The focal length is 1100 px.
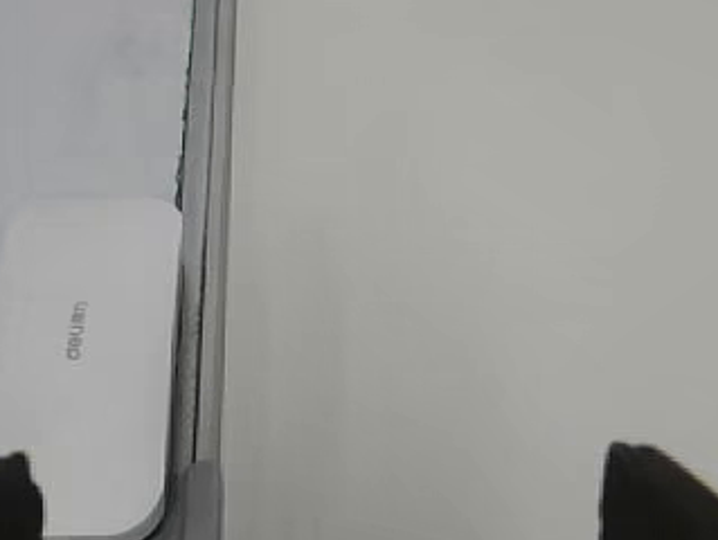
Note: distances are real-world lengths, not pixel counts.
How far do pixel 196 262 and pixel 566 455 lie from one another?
0.496ft

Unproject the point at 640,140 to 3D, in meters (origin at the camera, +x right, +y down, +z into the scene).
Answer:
(0.120, -0.055, 0.479)

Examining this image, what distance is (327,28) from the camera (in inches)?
20.26

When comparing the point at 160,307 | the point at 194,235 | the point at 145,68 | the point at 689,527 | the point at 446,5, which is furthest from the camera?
the point at 446,5

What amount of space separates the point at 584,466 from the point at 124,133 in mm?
223

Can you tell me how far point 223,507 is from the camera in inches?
14.23

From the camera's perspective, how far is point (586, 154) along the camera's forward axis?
0.472 m

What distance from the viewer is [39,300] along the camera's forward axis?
1.180 feet

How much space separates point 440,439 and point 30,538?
0.915 feet

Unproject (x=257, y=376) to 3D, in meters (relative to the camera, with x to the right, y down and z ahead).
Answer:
(-0.036, 0.038, 0.394)

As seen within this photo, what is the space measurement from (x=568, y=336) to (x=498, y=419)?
47 mm

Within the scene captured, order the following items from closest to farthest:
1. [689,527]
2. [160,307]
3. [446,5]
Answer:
1. [689,527]
2. [160,307]
3. [446,5]

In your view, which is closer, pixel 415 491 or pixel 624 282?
pixel 415 491

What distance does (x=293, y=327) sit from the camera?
408 mm

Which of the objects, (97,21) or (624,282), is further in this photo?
(97,21)

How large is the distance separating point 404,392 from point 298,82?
16.6 centimetres

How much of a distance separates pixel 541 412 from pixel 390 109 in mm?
160

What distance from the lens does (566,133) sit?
18.88 inches

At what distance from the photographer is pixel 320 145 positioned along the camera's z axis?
0.467 m

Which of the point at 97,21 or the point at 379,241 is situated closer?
the point at 379,241

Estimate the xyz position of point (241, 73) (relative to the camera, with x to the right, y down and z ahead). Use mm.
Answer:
(-52, -88, 492)

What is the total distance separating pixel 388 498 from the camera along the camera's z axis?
367mm

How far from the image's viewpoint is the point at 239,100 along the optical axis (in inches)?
18.96
